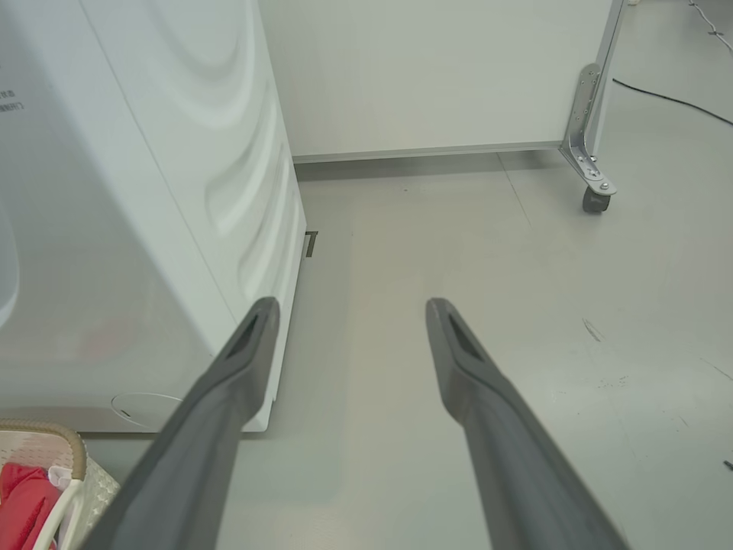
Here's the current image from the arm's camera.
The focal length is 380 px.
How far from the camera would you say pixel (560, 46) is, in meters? 0.760
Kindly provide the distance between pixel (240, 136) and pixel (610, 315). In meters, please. 0.612
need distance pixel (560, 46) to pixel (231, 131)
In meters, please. 0.678
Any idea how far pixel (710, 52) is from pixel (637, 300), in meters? 1.497
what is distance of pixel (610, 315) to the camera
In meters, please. 0.625
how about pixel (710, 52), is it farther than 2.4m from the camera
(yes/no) no
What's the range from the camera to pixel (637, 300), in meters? 0.646
